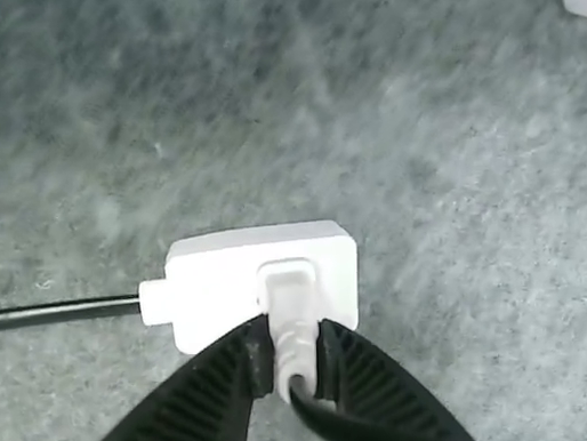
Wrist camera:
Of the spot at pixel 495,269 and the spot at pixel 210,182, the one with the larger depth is the spot at pixel 495,269.
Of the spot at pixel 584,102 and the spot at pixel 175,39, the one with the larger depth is the spot at pixel 584,102.
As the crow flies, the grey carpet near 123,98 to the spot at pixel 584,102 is 12.8 cm.
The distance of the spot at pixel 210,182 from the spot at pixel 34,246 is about 4.7 cm.
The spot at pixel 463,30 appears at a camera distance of 13.6 cm.
